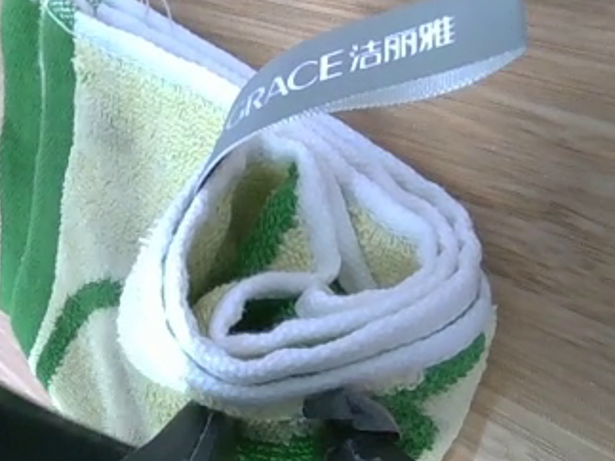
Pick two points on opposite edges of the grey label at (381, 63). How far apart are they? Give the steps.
Physical size ≈ 5.0 cm
Edges: (224, 124), (522, 10)
Size in the image = sqrt((522 - 224)^2 + (124 - 10)^2) = 319 px
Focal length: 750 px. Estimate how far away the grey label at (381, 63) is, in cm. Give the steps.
Depth = focal length * physical size / size in the image = 750 * 5.0 / 319 = 11.8 cm
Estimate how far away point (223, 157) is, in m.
0.130
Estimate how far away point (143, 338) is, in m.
0.131
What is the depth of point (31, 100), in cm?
19.7
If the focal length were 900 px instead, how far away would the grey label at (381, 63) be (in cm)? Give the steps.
Depth = focal length * physical size / size in the image = 900 * 5.0 / 319 = 14.1 cm
